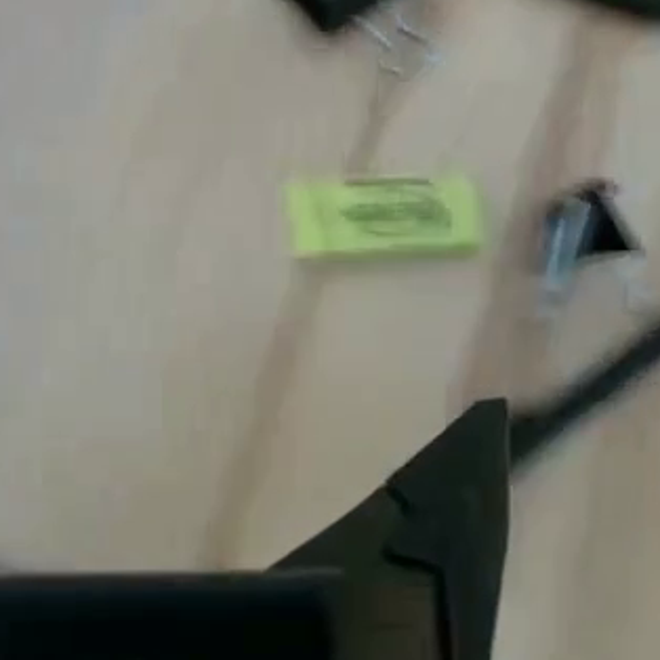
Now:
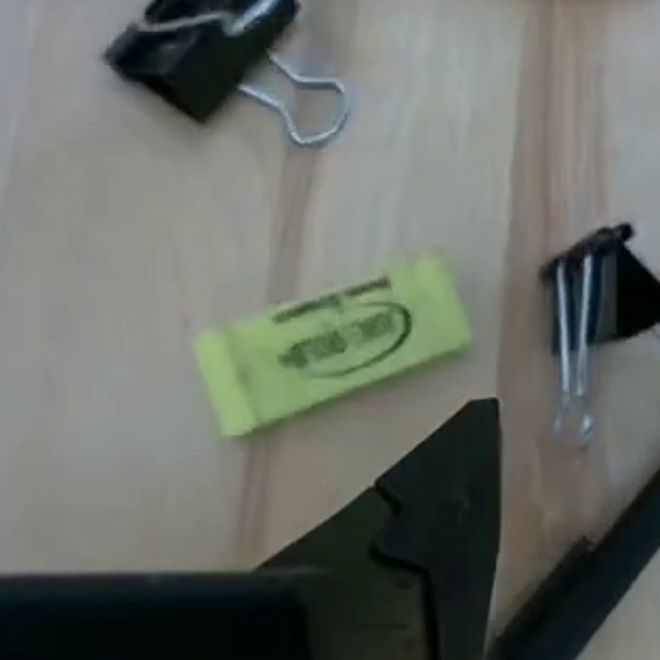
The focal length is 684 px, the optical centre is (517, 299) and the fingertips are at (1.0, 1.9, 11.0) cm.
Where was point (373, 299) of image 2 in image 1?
[420, 191]
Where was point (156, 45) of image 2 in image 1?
out of view
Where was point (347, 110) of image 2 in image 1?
[432, 60]
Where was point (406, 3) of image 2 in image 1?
out of view
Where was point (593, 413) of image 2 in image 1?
[561, 311]
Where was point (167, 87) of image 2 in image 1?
[312, 2]
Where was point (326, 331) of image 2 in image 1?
[381, 202]
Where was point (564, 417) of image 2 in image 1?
[539, 309]
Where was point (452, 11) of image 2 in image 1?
[523, 10]
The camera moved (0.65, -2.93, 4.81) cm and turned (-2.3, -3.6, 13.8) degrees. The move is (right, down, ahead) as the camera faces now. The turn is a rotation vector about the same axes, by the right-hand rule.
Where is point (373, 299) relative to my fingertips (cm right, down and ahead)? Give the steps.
Same point in image 1: (420, 191)
Lens distortion: small
With the camera's turn undone = (420, 191) rotated by (2.3, 3.6, -13.8) degrees = (436, 185)
Disparity in y = 185 - 299 = -114 px
Pixels from centre = 185 - 299 = -114 px
Depth = (focal length * move down - pixels from centre * move ahead) / disparity = (684 * (-2.93) - (-114) * 4.81) / (-114) = (-2004.12 - (-548.34)) / (-114) = -1455.78 / (-114) = 12.8 cm
Right of the camera = (x - centre x) * depth / focal length = (373 - 517) * 12.8 / 684 = -2.7 cm
Down from the camera = (y - centre y) * depth / focal length = (299 - 299) * 12.8 / 684 = 0.0 cm
From the fingertips = (right, down, depth) - fingertips = (-2.7, 0.0, 12.8) - (1.0, 1.9, 11.0) = (-3.7, -1.9, 1.8) cm
Would closing now pinch that exact spot? no
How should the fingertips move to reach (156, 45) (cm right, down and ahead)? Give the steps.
Same point in image 1: out of view, so can't triangulate
Estimated depth: about 12.0 cm
Right of the camera = (x - centre x) * depth / focal length = (156 - 517) * 12.0 / 684 = -6.3 cm
Down from the camera = (y - centre y) * depth / focal length = (45 - 299) * 12.0 / 684 = -4.5 cm
From the fingertips = (right, down, depth) - fingertips = (-6.3, -4.5, 12.0) - (1.0, 1.9, 11.0) = (-7.3, -6.4, 1.0) cm
Would closing now pinch that exact spot? no
